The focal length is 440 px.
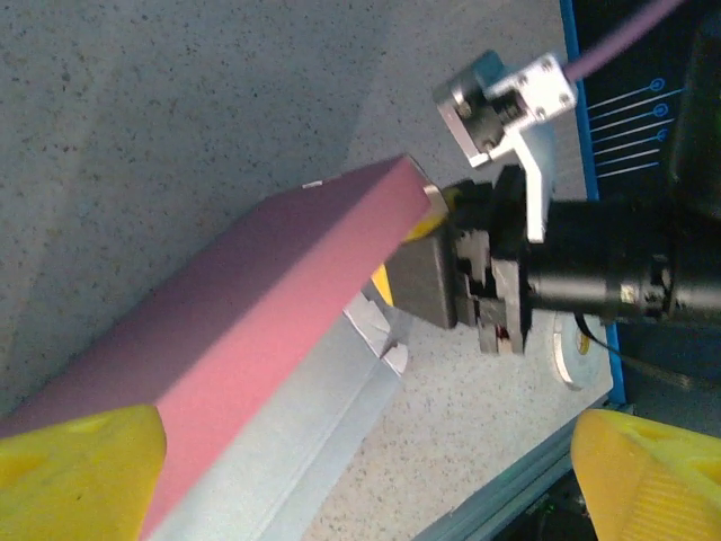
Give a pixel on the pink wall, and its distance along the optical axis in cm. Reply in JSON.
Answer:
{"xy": [259, 316], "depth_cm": 14.0}

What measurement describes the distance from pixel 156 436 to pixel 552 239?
0.577 feet

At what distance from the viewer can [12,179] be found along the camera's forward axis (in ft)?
0.701

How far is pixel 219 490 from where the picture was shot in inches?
10.42

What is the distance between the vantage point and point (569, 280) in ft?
0.644

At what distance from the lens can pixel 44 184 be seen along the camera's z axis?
0.728ft

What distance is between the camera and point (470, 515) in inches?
16.39

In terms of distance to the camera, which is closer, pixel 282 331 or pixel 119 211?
pixel 282 331

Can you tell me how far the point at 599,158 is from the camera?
692 millimetres

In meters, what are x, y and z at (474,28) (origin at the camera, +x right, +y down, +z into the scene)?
(0.129, -0.272, 0.491)

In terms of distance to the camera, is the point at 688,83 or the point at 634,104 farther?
the point at 634,104

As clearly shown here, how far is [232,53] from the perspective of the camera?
0.296 m

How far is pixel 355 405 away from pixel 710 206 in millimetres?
256

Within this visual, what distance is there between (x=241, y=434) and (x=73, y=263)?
0.140 meters

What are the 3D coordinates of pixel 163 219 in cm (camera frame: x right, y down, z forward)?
(-11.6, -3.0, 25.8)

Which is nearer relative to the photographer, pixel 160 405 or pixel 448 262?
pixel 160 405

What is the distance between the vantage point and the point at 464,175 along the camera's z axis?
1.493ft
